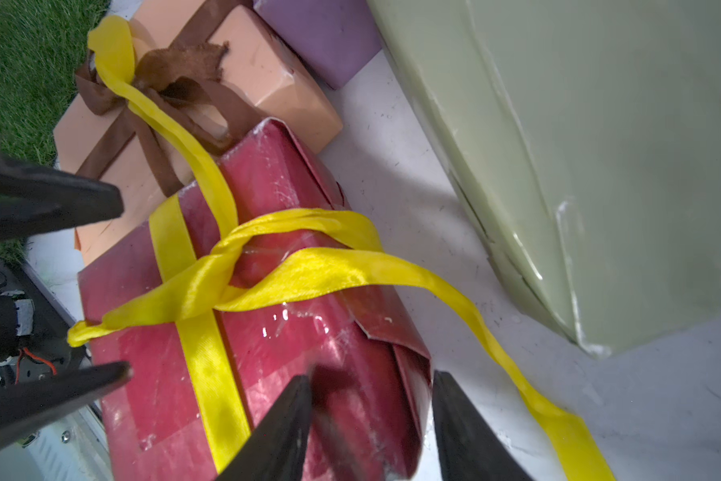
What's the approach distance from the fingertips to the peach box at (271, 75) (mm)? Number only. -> 82
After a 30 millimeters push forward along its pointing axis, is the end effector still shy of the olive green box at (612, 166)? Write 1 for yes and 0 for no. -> 0
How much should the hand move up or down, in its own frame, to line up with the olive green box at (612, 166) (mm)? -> 69 up
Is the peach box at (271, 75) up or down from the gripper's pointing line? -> up
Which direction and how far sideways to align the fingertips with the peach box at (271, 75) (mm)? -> 47 to the left
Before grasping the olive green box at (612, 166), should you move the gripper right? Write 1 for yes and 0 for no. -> 1
